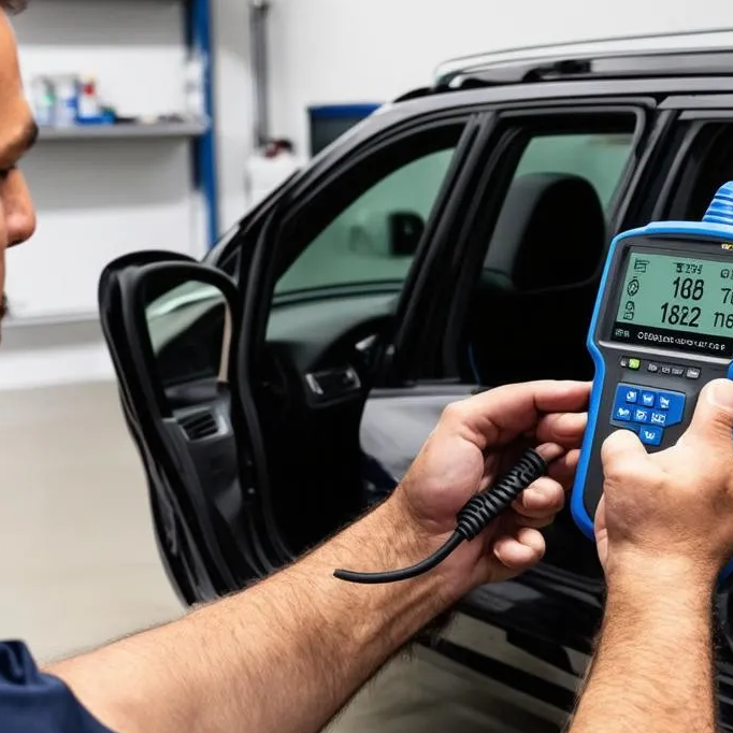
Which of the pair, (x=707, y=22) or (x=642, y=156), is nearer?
(x=642, y=156)

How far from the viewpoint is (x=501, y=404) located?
52.3 inches

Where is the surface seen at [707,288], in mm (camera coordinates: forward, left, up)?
(1203, -302, 69)

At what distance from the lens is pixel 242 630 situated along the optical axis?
1312 millimetres

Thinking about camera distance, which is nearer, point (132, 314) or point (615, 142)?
point (132, 314)

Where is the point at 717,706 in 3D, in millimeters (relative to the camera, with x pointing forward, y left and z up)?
(977, -254, -246)

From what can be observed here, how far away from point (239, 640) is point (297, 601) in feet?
0.25

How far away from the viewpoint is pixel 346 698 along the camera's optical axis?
1.36 m

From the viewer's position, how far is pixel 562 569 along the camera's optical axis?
1.85 metres

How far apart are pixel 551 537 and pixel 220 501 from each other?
0.61m

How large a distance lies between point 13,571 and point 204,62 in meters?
3.26

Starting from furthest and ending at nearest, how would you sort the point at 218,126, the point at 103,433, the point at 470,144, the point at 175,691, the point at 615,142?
the point at 218,126, the point at 103,433, the point at 615,142, the point at 470,144, the point at 175,691

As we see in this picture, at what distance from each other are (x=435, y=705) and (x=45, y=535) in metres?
1.57

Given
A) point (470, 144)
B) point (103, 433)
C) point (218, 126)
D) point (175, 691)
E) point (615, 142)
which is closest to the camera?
point (175, 691)

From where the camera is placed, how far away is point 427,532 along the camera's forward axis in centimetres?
139

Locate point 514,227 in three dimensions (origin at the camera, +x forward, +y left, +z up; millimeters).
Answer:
(2309, -250, 235)

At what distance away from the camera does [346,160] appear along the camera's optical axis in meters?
2.31

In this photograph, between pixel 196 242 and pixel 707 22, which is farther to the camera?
pixel 196 242

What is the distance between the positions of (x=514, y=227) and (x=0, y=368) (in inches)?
171

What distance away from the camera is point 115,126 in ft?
19.1

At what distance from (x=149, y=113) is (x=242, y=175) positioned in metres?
0.53

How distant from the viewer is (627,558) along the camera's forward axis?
40.9 inches

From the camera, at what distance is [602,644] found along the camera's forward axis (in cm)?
101
